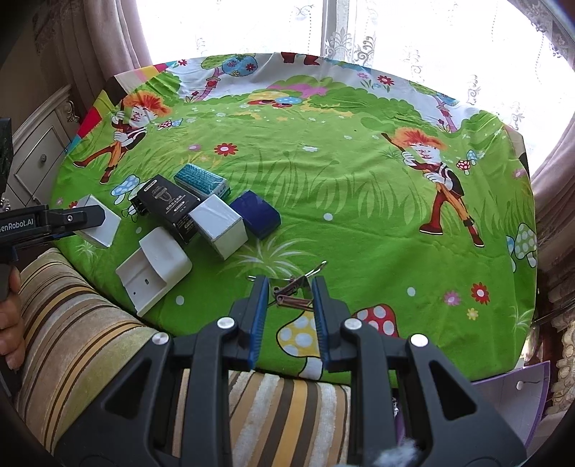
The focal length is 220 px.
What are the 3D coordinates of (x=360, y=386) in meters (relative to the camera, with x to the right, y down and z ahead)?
(0.020, 0.047, 0.049)

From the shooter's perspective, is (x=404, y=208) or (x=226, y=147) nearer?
(x=404, y=208)

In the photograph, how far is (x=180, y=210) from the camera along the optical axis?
0.654ft

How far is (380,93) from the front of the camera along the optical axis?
42.6 centimetres

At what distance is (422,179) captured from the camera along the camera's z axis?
28.6cm

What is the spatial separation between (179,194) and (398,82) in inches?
22.10

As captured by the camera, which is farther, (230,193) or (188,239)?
(230,193)

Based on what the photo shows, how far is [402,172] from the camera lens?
292 millimetres

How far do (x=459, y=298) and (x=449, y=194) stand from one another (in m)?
0.16

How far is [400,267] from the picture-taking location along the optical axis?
8.16 inches

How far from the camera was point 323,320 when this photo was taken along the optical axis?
85 mm

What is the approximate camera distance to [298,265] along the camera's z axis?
21.1 cm

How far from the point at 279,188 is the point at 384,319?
189mm

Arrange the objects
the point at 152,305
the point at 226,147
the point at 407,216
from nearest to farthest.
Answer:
the point at 152,305 < the point at 407,216 < the point at 226,147

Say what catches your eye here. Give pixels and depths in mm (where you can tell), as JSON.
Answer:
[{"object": "black box", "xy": [171, 208], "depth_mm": 200}, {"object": "white holder", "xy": [155, 277]}, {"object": "green cartoon cloth", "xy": [359, 201], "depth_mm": 256}, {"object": "binder clip", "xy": [291, 289]}]

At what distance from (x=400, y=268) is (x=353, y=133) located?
0.24 meters

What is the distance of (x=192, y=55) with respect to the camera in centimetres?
52.0

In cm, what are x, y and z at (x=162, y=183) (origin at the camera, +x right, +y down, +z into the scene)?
(-14.8, -4.6, 22.2)
